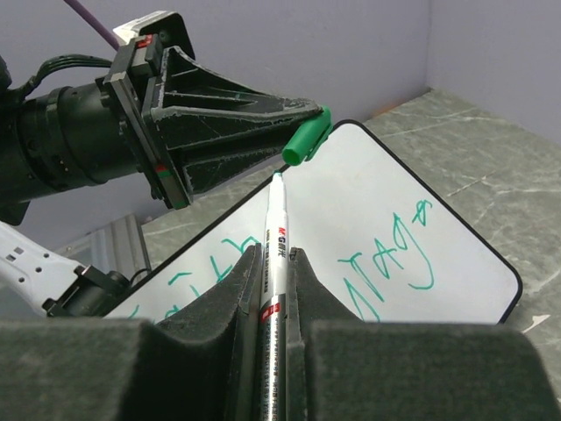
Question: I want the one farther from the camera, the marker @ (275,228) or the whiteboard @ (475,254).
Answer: My answer is the whiteboard.

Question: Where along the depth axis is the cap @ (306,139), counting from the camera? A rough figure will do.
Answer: The cap @ (306,139) sits about 19 cm away.

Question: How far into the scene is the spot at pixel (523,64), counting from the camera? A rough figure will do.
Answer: About 63 cm from the camera.

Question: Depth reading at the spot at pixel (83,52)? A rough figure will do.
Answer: 57 cm or so.

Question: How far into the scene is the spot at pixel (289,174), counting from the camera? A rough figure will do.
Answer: Close to 44 cm.

